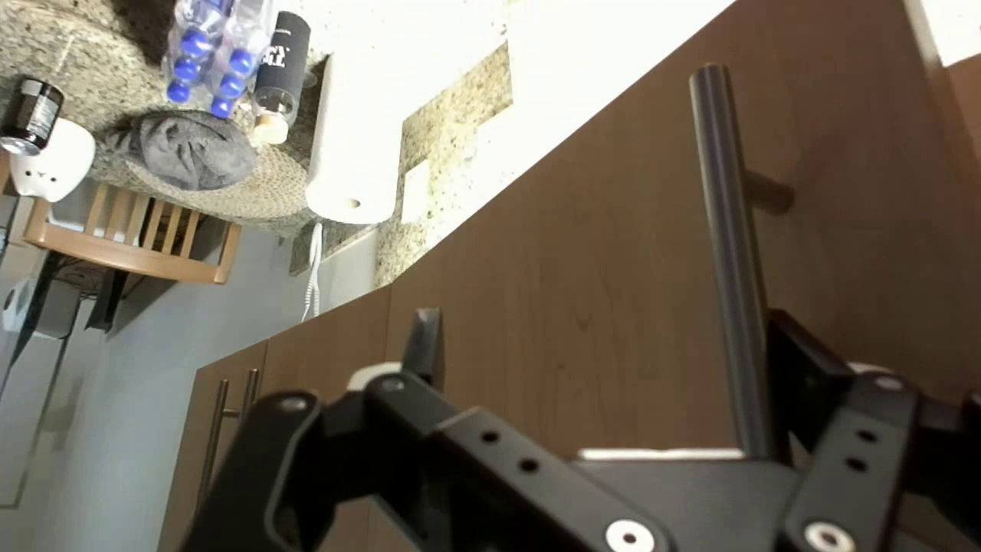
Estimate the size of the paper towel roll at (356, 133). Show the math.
Real span ≈ 32.1 cm
Endpoints: (348, 223), (365, 50)
Apparent span = √((365 − 348)² + (223 − 50)²) = 174 px
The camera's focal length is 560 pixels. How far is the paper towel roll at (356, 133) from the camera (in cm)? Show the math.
Distance = focal length × real span ÷ apparent span = 560 × 32.1 ÷ 174 = 103.3 cm
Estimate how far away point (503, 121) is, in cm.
95.1
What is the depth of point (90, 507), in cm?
266.1
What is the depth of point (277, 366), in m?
0.65
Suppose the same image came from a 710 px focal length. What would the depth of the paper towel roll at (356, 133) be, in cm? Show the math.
Distance = focal length × real span ÷ apparent span = 710 × 32.1 ÷ 174 = 131.0 cm
